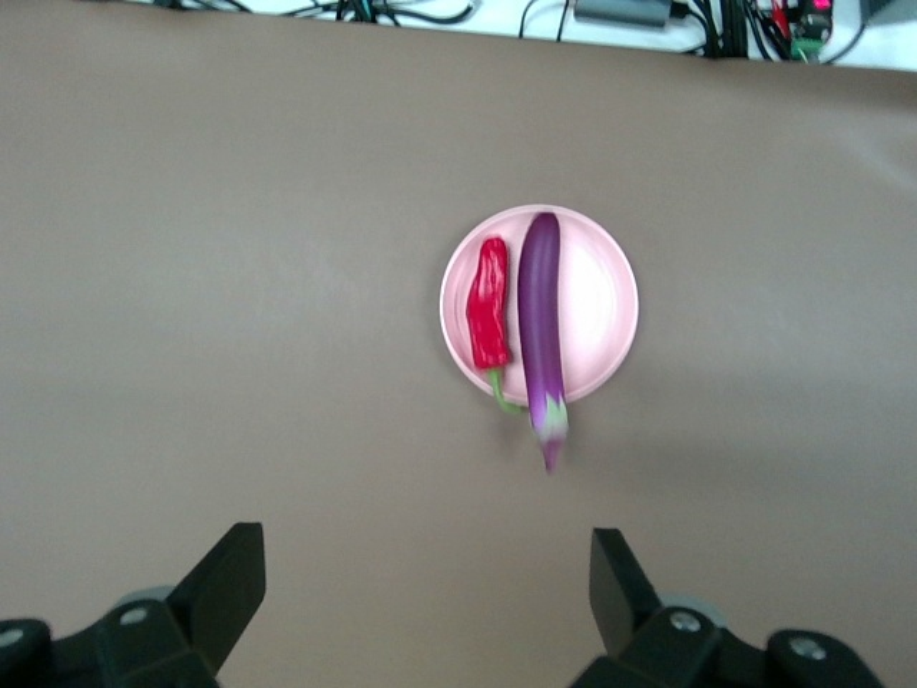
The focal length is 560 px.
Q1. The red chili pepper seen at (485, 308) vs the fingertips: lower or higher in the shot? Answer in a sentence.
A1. In the shot, the red chili pepper seen at (485, 308) appears higher than the fingertips.

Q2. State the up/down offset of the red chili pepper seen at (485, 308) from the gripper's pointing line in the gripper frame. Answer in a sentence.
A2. It's 0.069 meters up.

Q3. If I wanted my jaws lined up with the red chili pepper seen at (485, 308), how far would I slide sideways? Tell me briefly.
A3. Estimate: 0.031 meters to the right.

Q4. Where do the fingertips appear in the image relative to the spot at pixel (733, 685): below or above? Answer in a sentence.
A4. The fingertips appear above the spot at pixel (733, 685) in the image.

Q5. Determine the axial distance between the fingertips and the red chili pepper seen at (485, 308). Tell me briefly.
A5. 0.394 meters more.

